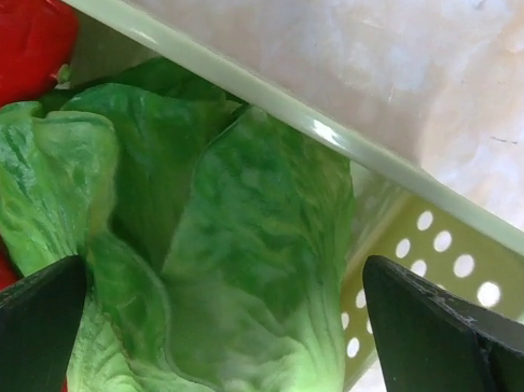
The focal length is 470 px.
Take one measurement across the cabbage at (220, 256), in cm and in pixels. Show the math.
Real size ≈ 11.3 cm
Opposite edges: (12, 256), (345, 256)
Apparent size = 345 - 12 = 333 px
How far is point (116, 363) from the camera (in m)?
0.138
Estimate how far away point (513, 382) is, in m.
0.070
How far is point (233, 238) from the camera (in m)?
0.135
